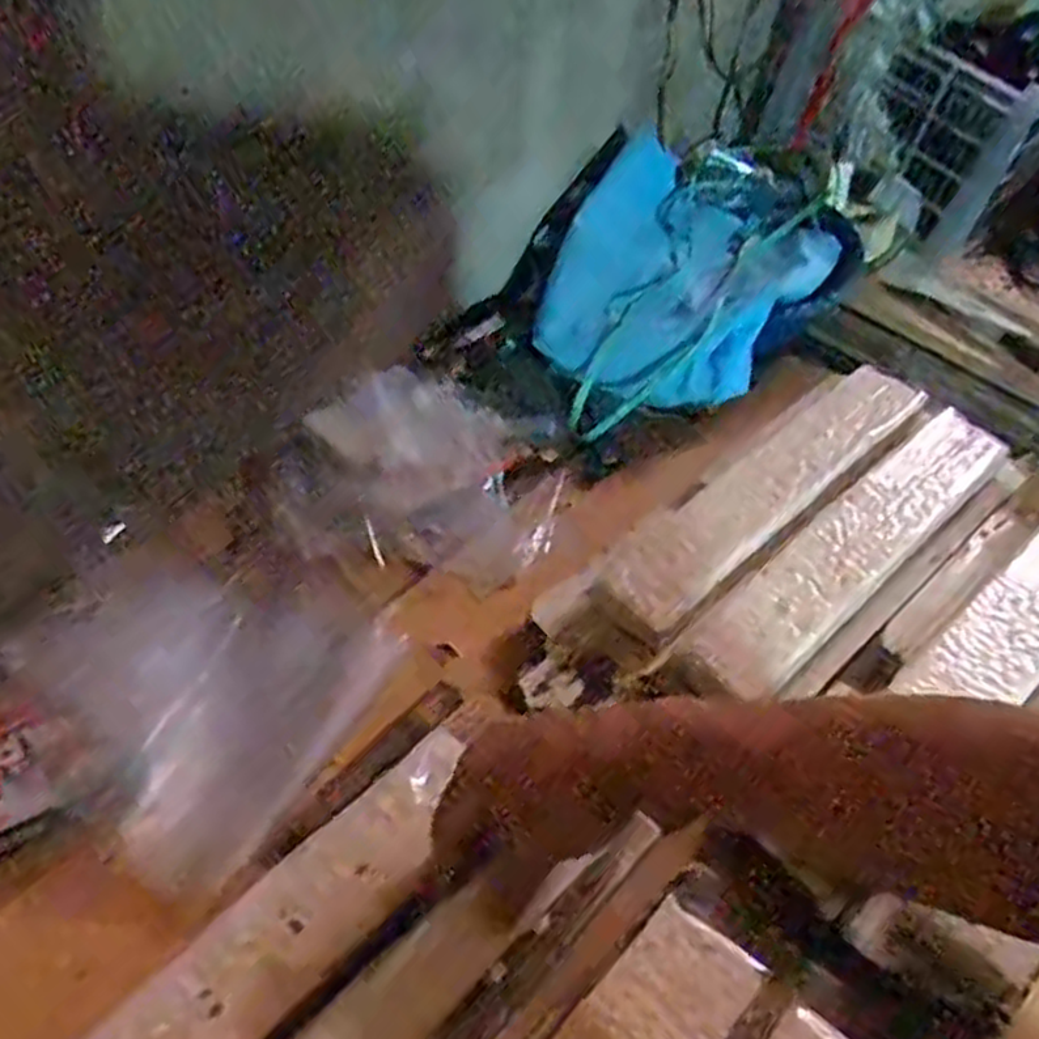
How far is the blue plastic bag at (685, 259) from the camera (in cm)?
89.4
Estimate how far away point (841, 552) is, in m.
0.692
